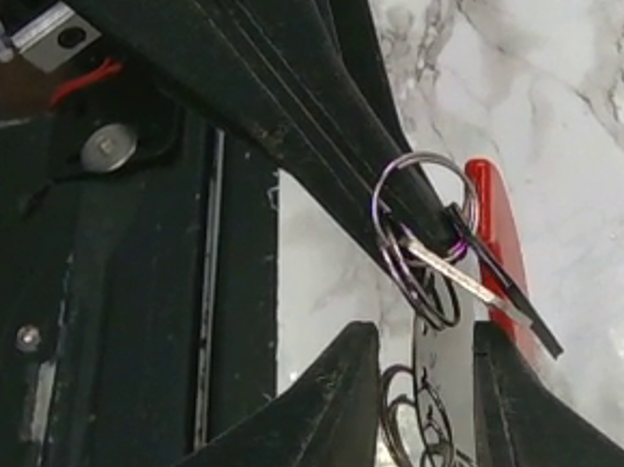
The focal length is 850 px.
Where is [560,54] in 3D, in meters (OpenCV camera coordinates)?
(0.115, -0.084, 0.381)

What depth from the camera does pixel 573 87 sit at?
0.369 m

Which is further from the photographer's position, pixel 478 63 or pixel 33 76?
pixel 33 76

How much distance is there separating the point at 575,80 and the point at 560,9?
0.047m

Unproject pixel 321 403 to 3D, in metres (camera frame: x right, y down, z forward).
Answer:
(0.001, 0.021, 0.107)

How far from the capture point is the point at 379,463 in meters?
0.310

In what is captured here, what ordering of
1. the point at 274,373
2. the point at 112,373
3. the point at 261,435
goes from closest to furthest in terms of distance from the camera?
the point at 261,435, the point at 274,373, the point at 112,373

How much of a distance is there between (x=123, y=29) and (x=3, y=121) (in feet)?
1.268

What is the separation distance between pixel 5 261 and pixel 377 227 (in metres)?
0.329

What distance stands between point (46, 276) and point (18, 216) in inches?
1.78

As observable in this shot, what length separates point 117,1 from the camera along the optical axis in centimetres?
12.6

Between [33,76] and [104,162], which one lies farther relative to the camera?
[33,76]

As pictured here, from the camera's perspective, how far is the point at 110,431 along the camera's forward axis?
1.181 ft

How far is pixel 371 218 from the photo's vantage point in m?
0.140

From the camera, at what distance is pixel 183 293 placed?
15.17 inches

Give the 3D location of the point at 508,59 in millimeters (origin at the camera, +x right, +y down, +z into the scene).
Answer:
(93, -83, 391)

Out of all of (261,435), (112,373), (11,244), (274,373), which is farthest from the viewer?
(11,244)

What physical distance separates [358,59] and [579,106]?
22.3 centimetres

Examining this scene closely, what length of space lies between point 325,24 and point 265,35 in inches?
0.49

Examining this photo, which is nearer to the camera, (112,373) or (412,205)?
(412,205)

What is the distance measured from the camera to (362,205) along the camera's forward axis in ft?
0.459

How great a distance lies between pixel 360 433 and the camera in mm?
133

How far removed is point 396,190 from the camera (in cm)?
14.0
